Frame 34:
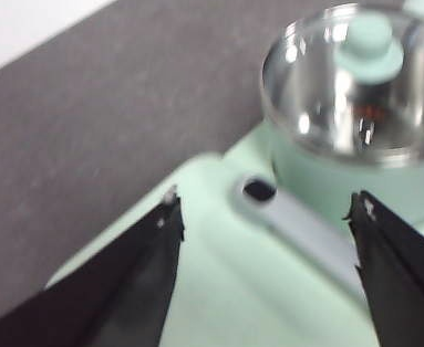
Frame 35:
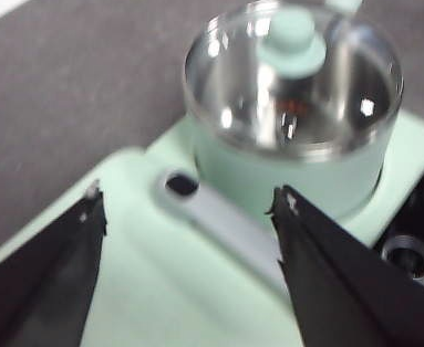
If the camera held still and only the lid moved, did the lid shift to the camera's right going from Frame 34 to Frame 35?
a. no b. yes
a.
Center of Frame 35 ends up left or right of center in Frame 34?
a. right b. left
a.
